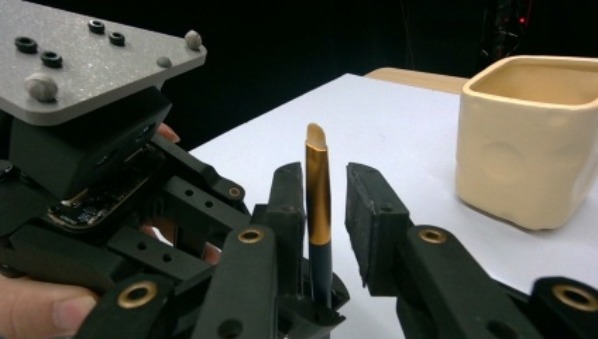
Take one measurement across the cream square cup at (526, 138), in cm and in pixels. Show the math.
Actual size ≈ 13.8 cm
Endpoints: (526, 55), (526, 228)
Size in the image = 228 - 55 = 173 px
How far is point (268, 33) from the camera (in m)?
1.296
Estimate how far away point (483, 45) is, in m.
1.519
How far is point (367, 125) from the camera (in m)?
0.447
